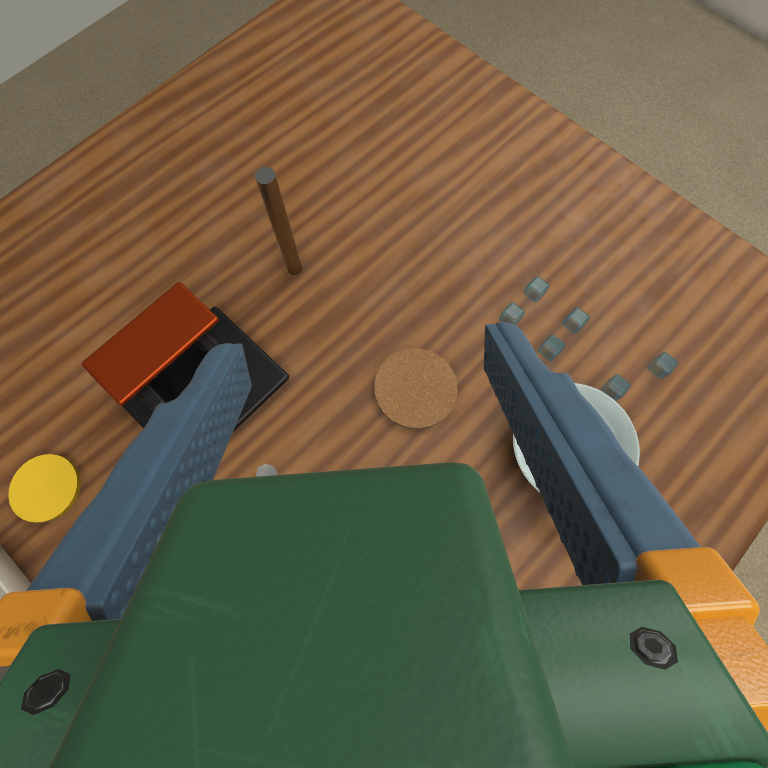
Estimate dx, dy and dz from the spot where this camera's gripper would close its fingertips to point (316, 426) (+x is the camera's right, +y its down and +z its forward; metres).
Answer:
(-0.058, 0.050, 0.299)

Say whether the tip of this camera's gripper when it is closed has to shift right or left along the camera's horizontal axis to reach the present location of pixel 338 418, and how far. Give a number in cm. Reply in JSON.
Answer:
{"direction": "left", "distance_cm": 3.7}

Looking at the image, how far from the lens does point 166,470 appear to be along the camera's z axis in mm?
106

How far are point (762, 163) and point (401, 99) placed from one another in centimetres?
154.2

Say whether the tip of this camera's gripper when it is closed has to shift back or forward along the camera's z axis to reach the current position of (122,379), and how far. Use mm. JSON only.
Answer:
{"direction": "forward", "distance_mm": 210}

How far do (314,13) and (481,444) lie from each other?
574mm

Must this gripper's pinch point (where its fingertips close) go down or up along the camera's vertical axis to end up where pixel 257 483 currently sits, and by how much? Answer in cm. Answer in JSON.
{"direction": "down", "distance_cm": 2.0}

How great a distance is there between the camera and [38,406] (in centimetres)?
47.0

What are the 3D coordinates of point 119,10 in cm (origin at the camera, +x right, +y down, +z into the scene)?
(-90.9, -128.3, 169.3)

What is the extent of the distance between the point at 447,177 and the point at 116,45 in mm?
1717

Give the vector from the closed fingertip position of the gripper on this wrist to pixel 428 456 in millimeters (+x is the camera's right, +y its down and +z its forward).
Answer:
(48, 77, 292)

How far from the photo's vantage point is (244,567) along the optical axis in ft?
0.132

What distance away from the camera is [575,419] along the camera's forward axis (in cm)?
11.0

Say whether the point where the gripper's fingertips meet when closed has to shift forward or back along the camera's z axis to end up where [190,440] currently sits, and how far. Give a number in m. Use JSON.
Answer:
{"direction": "back", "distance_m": 0.052}

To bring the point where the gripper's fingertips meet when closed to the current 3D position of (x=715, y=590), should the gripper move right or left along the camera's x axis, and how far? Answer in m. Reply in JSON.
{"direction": "right", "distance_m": 0.053}

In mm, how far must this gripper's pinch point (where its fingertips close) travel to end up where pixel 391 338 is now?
328

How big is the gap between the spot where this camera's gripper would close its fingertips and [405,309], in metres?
0.342

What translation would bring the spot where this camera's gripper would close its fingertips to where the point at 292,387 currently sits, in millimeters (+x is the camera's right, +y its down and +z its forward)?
(-82, 13, 310)

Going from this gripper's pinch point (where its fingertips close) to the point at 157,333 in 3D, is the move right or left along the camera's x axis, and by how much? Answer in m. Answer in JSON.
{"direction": "left", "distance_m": 0.173}

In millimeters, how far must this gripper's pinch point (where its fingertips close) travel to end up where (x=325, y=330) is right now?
334
